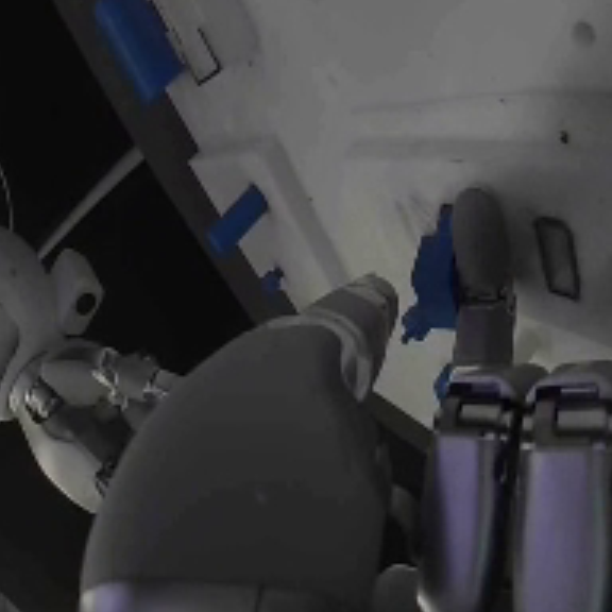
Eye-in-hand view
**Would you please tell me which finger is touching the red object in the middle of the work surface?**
That object is blue, not red.

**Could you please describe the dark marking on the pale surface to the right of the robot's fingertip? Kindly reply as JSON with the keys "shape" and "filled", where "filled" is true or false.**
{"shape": "rectangle", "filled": false}

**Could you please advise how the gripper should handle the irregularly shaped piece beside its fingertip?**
Please grip it gently around its thicker middle, avoiding the thin protruding parts at its end.

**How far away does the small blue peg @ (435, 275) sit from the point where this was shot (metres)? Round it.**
0.13 m

